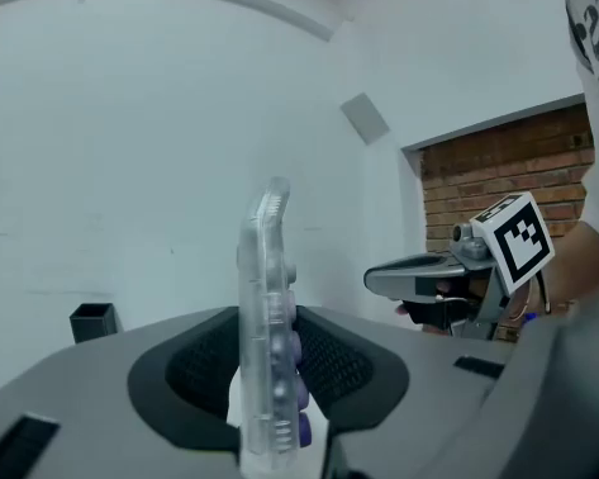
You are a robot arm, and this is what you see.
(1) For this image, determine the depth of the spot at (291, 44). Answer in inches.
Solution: I'd estimate 26.1 inches.
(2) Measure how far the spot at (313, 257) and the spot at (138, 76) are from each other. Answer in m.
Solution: Around 0.886 metres, point to point.
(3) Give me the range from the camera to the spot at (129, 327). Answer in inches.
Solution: Close to 15.5 inches.
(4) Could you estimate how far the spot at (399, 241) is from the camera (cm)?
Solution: About 86.9 centimetres.
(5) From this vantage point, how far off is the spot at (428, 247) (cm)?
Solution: The depth is 95.9 centimetres.
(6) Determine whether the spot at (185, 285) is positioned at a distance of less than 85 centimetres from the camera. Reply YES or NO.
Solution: YES
